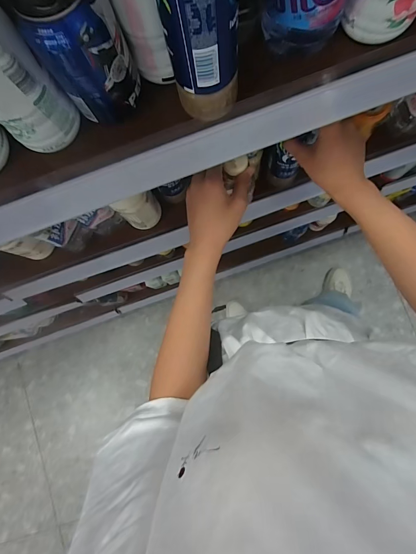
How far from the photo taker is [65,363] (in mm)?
1497

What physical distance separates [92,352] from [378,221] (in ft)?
4.60

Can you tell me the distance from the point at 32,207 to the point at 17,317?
0.90 m

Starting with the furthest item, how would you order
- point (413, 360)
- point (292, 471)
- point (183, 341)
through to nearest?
1. point (183, 341)
2. point (413, 360)
3. point (292, 471)

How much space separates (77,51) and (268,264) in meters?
1.21

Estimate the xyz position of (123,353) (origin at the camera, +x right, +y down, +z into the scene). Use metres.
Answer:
(-0.393, 0.354, 1.477)

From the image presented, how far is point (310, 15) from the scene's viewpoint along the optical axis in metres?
0.25

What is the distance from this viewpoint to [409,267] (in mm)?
346

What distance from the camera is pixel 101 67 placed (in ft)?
0.76

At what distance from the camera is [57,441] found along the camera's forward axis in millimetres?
1488

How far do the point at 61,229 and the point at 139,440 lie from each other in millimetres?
347

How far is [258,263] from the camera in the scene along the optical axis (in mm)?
1366

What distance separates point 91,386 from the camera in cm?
149.5

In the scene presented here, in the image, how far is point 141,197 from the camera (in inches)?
19.24

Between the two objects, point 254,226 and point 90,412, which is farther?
point 90,412

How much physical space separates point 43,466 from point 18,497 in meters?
0.17

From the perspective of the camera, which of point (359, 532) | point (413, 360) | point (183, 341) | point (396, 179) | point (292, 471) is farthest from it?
point (396, 179)

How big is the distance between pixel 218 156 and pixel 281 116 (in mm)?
71

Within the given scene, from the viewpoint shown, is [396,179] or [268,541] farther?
[396,179]

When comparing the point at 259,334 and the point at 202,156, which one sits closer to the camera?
the point at 202,156

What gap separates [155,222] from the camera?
0.60 meters

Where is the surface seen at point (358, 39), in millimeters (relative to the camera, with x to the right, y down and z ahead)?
(136, -215, 287)

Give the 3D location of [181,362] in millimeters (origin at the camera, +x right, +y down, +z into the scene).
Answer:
(-33, 102, 385)
